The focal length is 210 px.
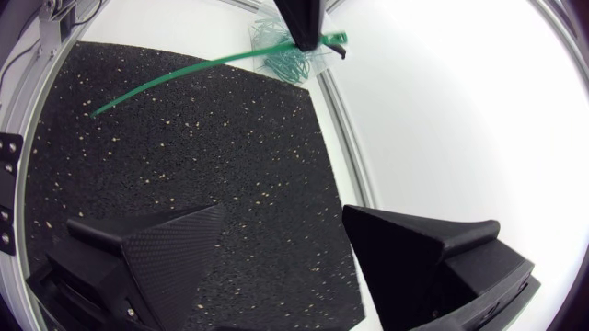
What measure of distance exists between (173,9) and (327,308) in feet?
2.52

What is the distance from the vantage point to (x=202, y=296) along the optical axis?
21.3cm

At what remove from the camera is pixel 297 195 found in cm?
38.1

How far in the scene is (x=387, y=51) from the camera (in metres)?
0.49

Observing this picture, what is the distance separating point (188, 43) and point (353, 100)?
47.4 centimetres

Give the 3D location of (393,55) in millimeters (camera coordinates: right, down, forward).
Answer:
(297, -275, 475)

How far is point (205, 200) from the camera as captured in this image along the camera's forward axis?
277mm

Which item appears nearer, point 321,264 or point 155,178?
point 155,178

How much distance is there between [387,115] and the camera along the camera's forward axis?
49.6 centimetres

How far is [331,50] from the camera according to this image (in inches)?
16.44

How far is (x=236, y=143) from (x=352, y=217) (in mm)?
279

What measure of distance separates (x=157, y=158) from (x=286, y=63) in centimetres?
35.5

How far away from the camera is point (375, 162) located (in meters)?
0.52

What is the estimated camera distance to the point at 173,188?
25.5 cm

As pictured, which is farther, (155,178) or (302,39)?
(155,178)

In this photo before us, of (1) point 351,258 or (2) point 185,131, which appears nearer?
(2) point 185,131

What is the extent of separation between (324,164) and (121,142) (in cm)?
39.6

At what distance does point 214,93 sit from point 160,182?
194 millimetres

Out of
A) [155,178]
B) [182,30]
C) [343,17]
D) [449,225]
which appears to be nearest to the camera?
[449,225]

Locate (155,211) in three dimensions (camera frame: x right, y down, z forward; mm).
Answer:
(-169, 73, 228)

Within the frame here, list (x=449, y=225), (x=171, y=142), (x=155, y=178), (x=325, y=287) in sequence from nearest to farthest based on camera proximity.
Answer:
(x=449, y=225) < (x=155, y=178) < (x=171, y=142) < (x=325, y=287)

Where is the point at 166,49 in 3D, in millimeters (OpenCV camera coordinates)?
(-246, -218, 339)

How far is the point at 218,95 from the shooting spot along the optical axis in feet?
1.20
